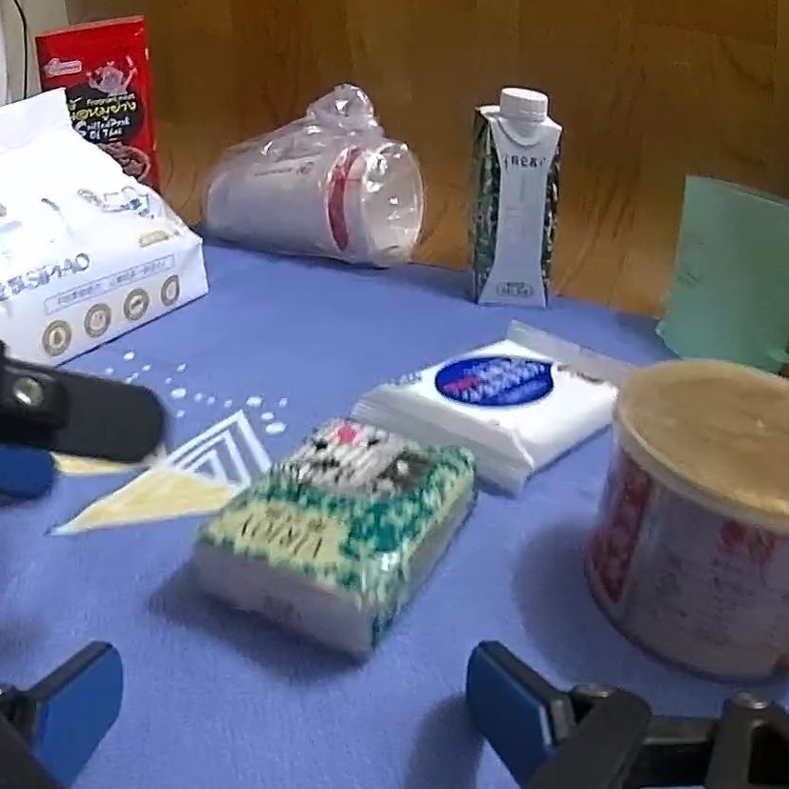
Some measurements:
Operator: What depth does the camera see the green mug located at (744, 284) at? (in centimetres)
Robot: 30.0 cm
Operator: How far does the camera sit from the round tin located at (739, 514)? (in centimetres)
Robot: 13.4 cm
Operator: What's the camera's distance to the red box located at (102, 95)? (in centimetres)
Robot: 48.1 cm
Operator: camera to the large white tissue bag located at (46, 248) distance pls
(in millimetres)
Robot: 313 mm
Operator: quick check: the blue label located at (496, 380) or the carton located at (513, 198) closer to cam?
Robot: the blue label
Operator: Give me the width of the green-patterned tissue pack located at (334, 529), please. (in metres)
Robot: 0.054 m
